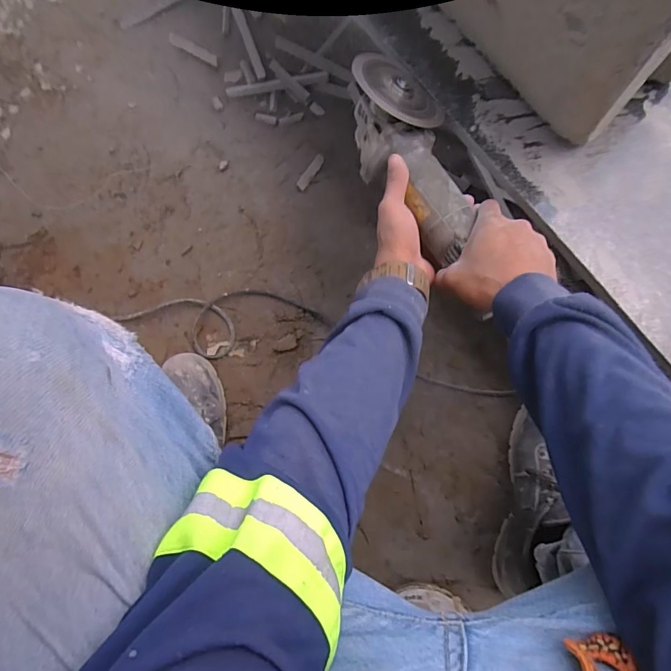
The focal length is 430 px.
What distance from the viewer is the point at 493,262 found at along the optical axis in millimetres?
360

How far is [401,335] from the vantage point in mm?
356

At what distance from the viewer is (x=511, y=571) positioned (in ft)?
1.729

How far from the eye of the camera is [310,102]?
746 millimetres

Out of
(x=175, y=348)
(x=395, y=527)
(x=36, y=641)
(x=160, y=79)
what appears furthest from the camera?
(x=160, y=79)

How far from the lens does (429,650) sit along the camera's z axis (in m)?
0.257

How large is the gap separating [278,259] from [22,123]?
55.5 centimetres

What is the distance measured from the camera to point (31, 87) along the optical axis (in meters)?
0.785

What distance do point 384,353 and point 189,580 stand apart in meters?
0.203

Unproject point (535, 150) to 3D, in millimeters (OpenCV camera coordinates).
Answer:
(204, -188, 435)

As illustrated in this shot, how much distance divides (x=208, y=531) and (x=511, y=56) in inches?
19.19

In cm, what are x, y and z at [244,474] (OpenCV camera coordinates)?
(-5.5, 8.5, 26.0)

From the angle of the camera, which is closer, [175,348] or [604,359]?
[604,359]

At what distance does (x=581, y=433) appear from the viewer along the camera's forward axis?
27.2cm

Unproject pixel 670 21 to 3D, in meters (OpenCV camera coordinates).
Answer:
(0.220, -0.206, 0.281)

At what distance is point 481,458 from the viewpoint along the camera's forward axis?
633 mm

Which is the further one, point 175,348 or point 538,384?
point 175,348

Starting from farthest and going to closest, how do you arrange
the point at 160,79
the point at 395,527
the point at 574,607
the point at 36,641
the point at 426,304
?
the point at 160,79 > the point at 395,527 > the point at 426,304 > the point at 574,607 > the point at 36,641

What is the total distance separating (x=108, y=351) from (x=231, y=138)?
0.614m

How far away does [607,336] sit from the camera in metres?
0.293

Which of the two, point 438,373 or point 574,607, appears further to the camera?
point 438,373

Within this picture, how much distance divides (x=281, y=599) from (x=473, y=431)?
49.8cm

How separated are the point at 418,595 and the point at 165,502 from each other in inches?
18.13
